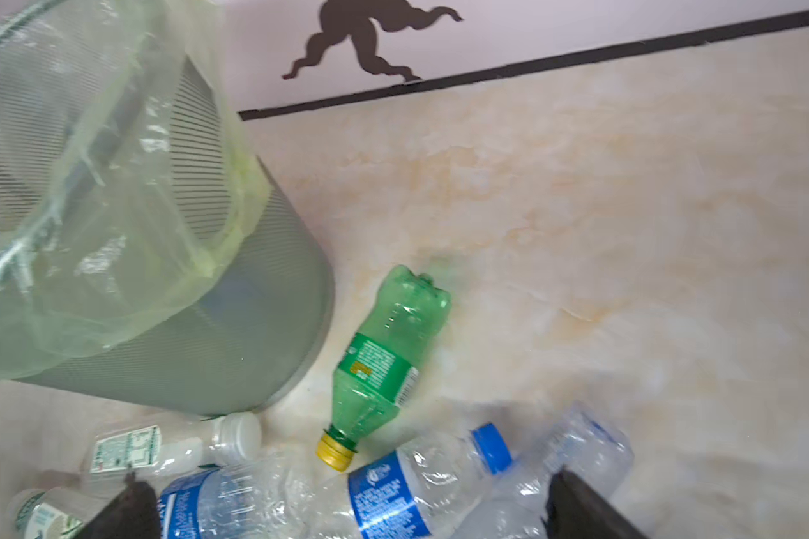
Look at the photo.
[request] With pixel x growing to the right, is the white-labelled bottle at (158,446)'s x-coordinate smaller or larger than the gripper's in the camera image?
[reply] Smaller
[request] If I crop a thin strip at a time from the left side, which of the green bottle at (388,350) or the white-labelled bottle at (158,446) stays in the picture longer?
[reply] The green bottle
